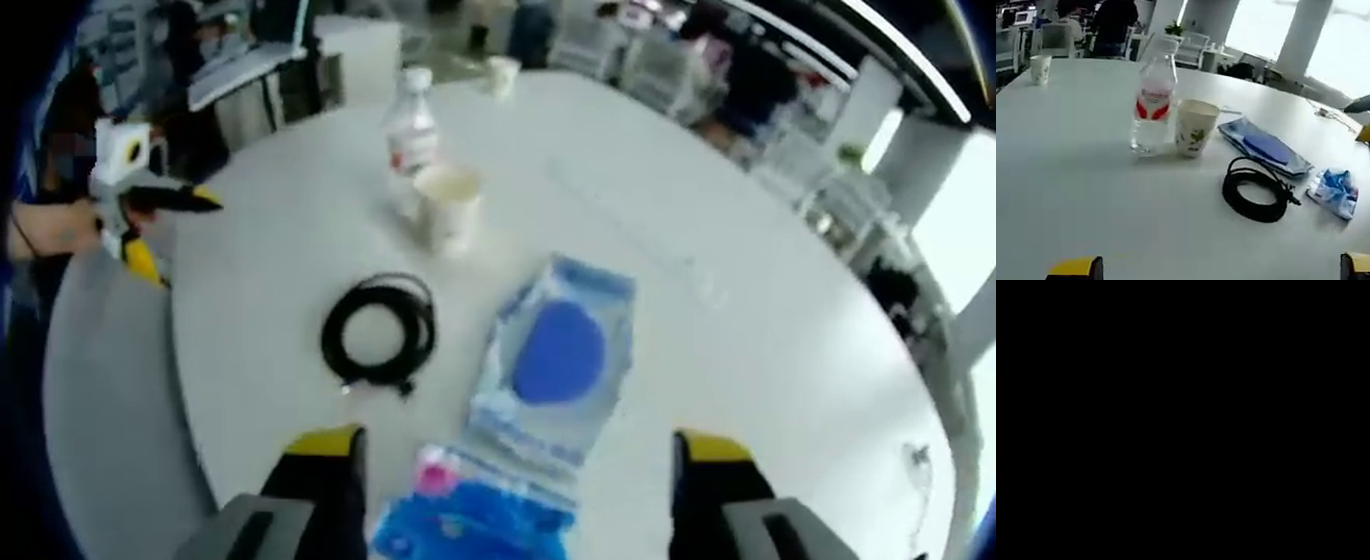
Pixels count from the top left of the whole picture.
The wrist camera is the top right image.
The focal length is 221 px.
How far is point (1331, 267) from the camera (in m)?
0.24
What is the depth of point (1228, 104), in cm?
71.2
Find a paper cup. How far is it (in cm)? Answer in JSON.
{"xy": [1196, 127], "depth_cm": 33.5}
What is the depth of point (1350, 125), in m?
1.32
